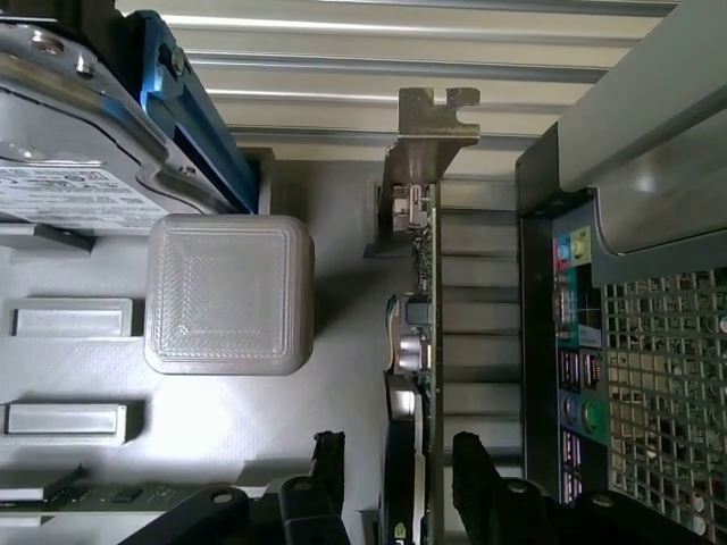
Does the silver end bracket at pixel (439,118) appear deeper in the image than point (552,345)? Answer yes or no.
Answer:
No.
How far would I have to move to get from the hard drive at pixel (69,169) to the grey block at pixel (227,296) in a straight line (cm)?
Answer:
About 7.8 cm.
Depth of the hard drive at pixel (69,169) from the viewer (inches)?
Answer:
4.7 in, roughly.
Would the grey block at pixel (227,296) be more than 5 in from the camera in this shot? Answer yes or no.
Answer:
No.
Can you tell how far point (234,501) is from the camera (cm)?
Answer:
Around 8.9 cm.
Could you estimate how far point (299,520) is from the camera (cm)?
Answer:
Roughly 8.1 cm.
